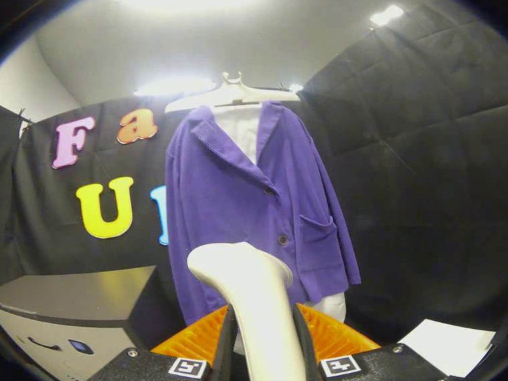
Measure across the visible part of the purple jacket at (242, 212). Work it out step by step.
True size ≈ 40.8 cm
Opposite edges: (166, 214), (341, 210)
Size in the image = √((341 - 166)² + (214 - 210)²) = 175 px
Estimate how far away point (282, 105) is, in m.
0.51
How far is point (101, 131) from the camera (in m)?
0.86
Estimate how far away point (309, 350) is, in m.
0.08
